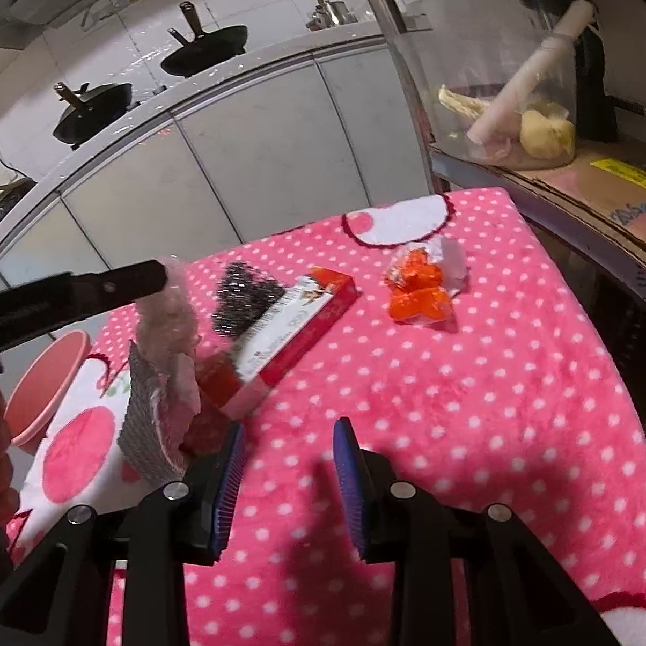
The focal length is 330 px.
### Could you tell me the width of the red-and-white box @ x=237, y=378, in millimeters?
41 millimeters.

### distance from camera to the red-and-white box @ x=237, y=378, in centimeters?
21.3 centimeters.

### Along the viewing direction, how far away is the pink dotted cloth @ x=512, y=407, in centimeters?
14.6 centimeters.

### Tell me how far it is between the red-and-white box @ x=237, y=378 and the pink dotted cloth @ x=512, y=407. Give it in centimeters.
16.8 centimeters.

